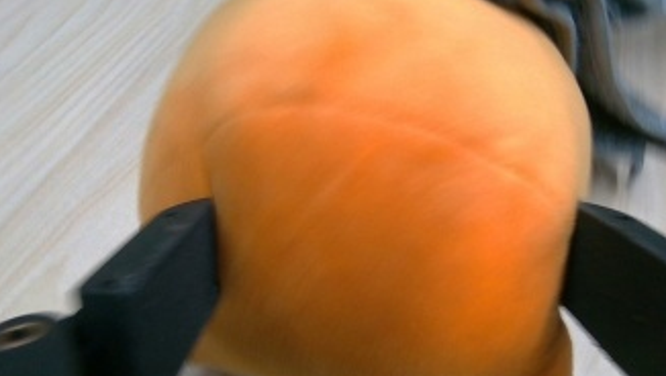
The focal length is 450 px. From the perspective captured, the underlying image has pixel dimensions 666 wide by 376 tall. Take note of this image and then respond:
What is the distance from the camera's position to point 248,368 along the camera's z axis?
98mm

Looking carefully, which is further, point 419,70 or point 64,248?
point 64,248

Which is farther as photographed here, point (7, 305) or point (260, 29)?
point (7, 305)

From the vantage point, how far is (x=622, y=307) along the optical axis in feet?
0.248

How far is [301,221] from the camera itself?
83 mm

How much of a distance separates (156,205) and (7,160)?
0.464 feet

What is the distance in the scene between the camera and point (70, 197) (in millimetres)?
186

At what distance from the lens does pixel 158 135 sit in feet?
0.332

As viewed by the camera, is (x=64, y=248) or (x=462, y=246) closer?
(x=462, y=246)

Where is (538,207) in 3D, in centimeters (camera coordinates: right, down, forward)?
(3.8, 0.4, 8.1)

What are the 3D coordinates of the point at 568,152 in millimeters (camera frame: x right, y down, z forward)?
(48, -7, 87)

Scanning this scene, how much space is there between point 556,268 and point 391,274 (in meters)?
0.034

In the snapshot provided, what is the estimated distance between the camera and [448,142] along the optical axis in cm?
8.0

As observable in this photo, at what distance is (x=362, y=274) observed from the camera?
81mm

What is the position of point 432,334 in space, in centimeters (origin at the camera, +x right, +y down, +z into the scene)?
(1.8, 2.7, 8.0)

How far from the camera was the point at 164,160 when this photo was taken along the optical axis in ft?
0.324

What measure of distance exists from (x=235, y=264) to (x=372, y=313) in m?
0.029

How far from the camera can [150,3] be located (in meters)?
0.267

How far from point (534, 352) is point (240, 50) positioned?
85 mm

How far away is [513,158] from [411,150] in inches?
0.76

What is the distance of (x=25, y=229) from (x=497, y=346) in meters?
0.179
